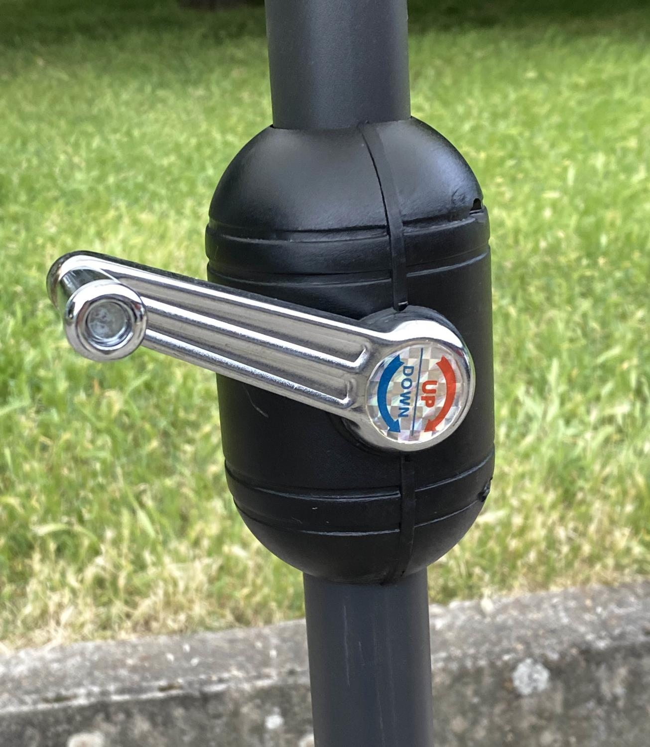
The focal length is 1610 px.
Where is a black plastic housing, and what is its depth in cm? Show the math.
Pixel: (348, 272)
Opposite edges: (348, 130), (359, 582)
Size in the image = √((359 − 348)² + (582 − 130)²) = 452 px
Real size ≈ 12.6 cm
Distance from the camera = focal length × real size / size in the image = 1610 × 12.6 / 452 = 44.9 cm
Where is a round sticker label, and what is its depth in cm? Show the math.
Pixel: (419, 394)
Opposite edges: (373, 424), (465, 362)
Size in the image = √((465 − 373)² + (424 − 362)²) = 111 px
Real size ≈ 2.9 cm
Distance from the camera = focal length × real size / size in the image = 1610 × 2.9 / 111 = 42.1 cm
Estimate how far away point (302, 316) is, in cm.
41.0
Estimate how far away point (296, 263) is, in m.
0.435
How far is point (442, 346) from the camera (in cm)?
42.1
